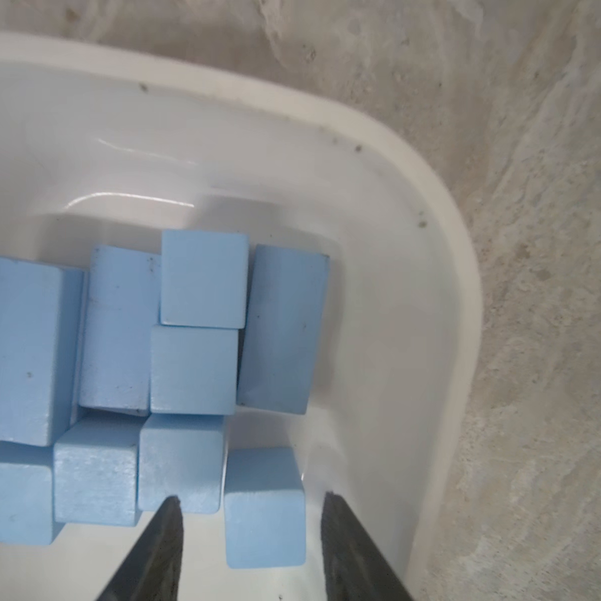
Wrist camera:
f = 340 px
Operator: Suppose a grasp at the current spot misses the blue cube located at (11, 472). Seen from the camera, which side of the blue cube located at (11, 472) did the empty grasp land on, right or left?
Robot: right
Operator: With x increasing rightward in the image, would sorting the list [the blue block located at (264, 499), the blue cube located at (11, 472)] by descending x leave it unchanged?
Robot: yes
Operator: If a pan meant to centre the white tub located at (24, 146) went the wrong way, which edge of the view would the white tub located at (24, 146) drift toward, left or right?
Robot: left
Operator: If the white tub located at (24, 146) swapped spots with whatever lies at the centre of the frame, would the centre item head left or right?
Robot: left
